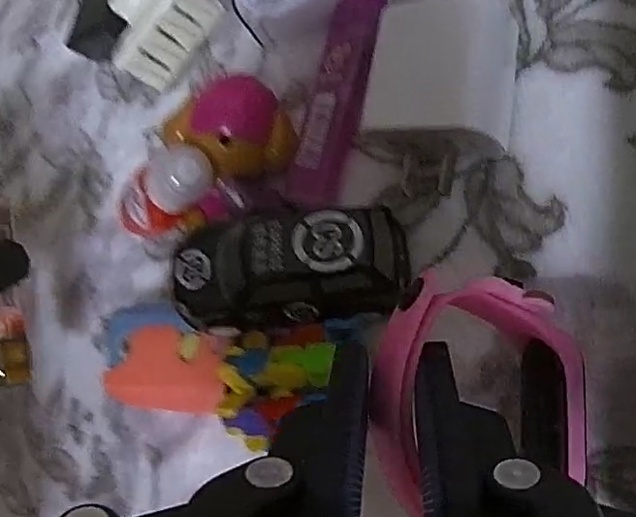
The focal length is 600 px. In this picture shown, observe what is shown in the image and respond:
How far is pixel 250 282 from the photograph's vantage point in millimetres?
166

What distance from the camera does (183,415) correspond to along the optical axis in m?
0.225

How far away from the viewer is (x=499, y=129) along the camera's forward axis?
15.7 centimetres

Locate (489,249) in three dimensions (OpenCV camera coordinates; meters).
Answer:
(0.049, -0.002, 0.167)

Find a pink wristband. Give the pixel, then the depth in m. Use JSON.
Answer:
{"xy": [527, 322], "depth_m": 0.138}

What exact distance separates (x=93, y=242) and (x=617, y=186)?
9.31 inches

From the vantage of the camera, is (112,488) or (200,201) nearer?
(200,201)

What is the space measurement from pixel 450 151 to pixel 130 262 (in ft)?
0.517

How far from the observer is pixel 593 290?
14.8cm

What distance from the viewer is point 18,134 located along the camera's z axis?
0.365 meters

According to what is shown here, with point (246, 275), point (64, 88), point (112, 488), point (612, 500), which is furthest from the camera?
point (64, 88)

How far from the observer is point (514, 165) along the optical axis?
16.7 centimetres

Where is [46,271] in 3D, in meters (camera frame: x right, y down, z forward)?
(-0.151, 0.010, 0.307)

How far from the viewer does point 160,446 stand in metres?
0.230

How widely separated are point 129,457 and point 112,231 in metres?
0.105

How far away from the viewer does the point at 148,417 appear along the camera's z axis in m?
0.236

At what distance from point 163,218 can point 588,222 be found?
14.5 centimetres

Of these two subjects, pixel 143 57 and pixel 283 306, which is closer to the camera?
pixel 283 306
